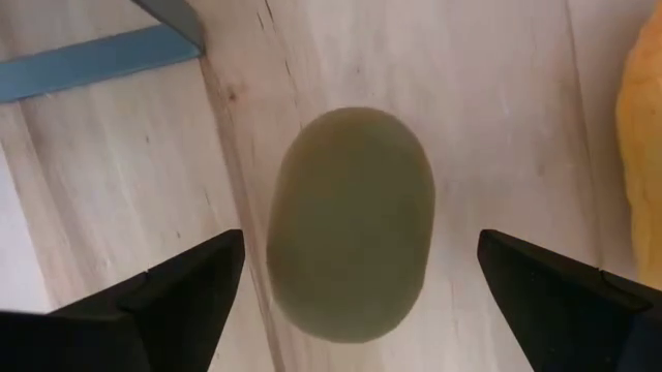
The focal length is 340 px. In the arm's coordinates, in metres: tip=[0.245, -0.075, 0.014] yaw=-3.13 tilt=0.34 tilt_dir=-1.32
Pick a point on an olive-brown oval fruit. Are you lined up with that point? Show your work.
Olive-brown oval fruit: at (353, 206)
Spot straight below the gripper: (364, 247)
Offset right in the picture ≈ -0.004 m
Offset up in the picture ≈ 0.014 m
Picture right, in the arm's axes = (cos(yaw), sin(yaw)) = (cos(-3.13), sin(-3.13)) = (-1.000, -0.012)
Picture up, in the arm's axes = (-sin(yaw), cos(yaw)) = (0.012, -1.000)
Move = offset right * picture right + offset up * picture up = -0.004 * (-1.000, -0.012) + 0.014 * (0.012, -1.000) = (0.004, -0.014) m
Target = tip + move = (0.245, -0.075) + (0.004, -0.014) = (0.249, -0.089) m
Length of the move = sqrt(0.004^2 + (-0.014)^2) = 0.015 m
Lined up (within 0.02 m)? 0.015 < 0.02, so yes
